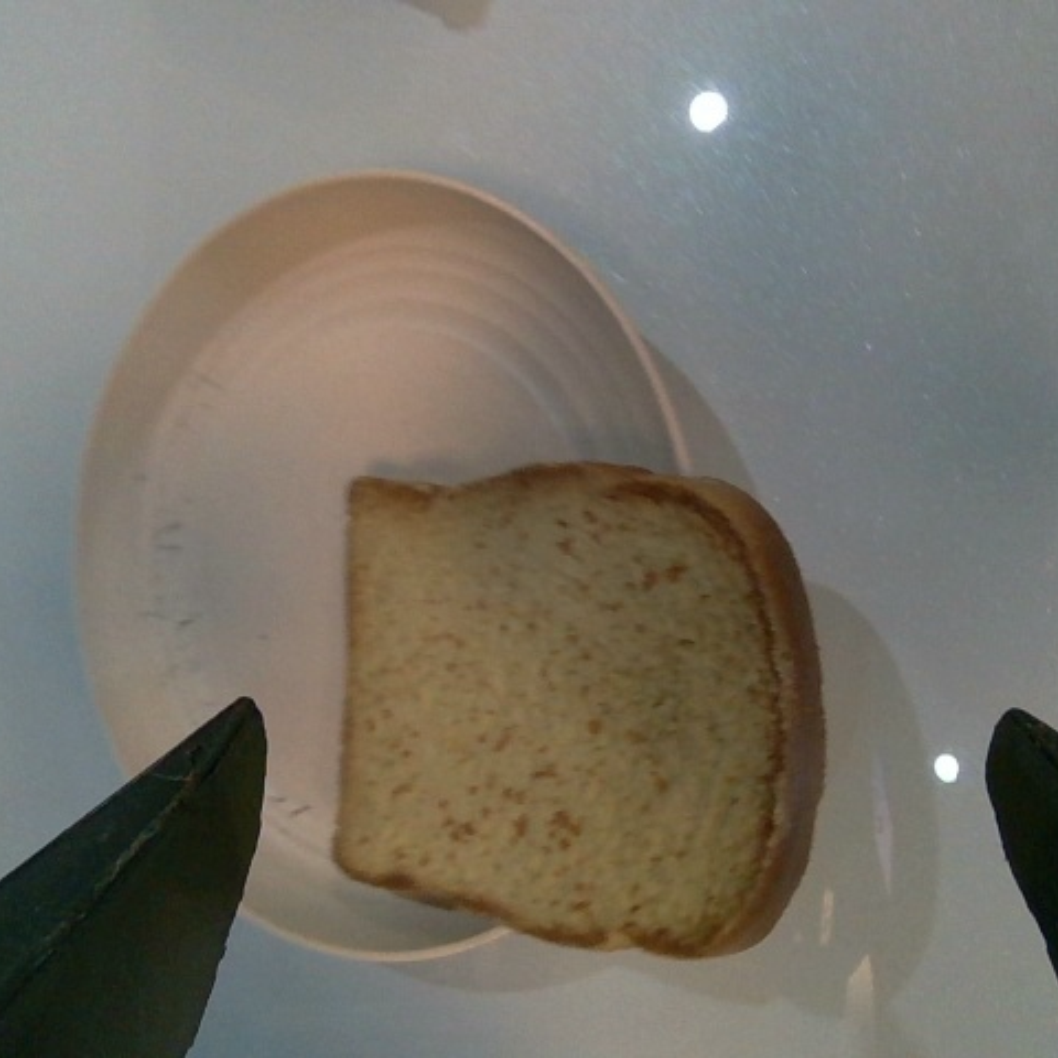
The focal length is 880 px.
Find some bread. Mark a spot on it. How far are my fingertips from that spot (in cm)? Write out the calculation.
Where the fingertips would meet: pixel (622, 736), depth ≈ 10.0 cm
Bread: pixel (585, 715), depth ≈ 19.1 cm
Forward = object depth - fingertip depth = 19.1 - 10.0 = 9.1 cm
Right of the fingertips ≈ -0.1 cm
Down from the fingertips ≈ 1.6 cm
Total distance = √(forward² + right² + down²) = √(9.1² + (-0.1)² + 1.6²) = 9.2 cm
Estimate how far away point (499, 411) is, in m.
0.258
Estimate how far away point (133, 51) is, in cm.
34.8
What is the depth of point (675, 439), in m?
0.215
